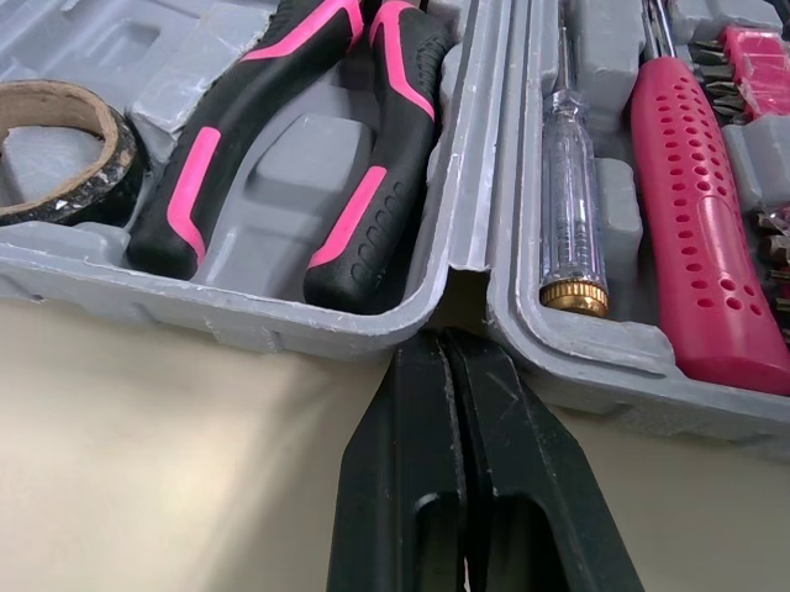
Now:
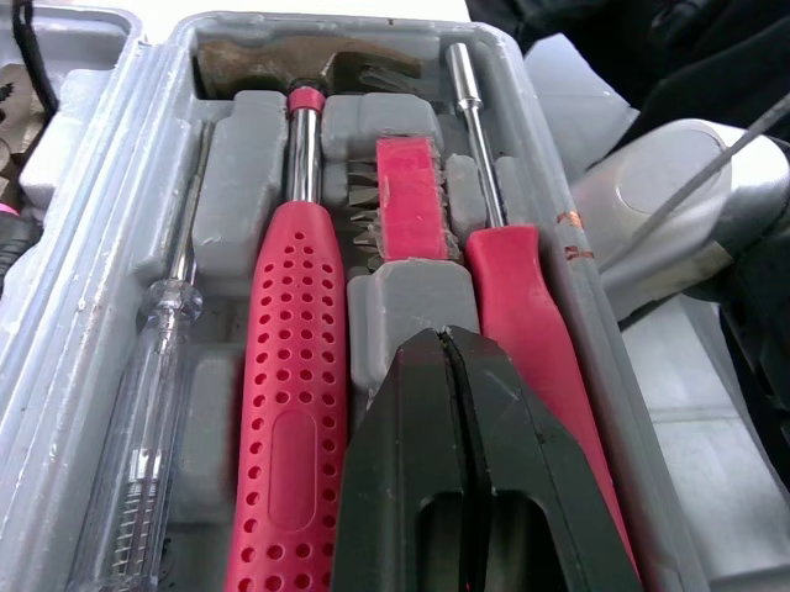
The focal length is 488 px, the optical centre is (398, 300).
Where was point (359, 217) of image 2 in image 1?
[715, 85]
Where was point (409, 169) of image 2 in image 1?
[763, 53]
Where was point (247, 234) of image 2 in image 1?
[633, 72]
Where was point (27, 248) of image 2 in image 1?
[452, 42]
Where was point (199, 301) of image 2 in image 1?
[586, 117]
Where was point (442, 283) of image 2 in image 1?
out of view
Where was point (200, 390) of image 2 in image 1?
[609, 176]
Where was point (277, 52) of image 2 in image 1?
out of view
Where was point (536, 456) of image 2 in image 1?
on the gripper
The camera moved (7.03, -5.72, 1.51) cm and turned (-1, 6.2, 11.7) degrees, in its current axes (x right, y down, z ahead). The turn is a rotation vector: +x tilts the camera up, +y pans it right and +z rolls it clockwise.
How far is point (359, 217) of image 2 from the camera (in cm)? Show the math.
Match in image 1: (715, 85)
Lens distortion: small
Without the rotation = (715, 85) rotated by (1, -6.2, -11.7) degrees = (600, 35)
Parallax in x = 600 - 359 = 241 px
Pixels from centre = 600 - 398 = 202 px
Depth = (focal length * move right - pixels from centre * move ahead) / parallax = (488 * 7.03 - 202 * 1.51) / 241 = (3430.64 - 305.02) / 241 = 3125.62 / 241 = 13.0 cm
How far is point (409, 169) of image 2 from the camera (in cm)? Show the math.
Match in image 1: (763, 53)
Lens distortion: small
Without the rotation = (763, 53) rotated by (1, -6.2, -11.7) degrees = (636, -1)
Parallax in x = 636 - 409 = 227 px
Pixels from centre = 636 - 398 = 238 px
Depth = (focal length * move right - pixels from centre * move ahead) / parallax = (488 * 7.03 - 238 * 1.51) / 227 = (3430.64 - 359.38) / 227 = 3071.26 / 227 = 13.5 cm
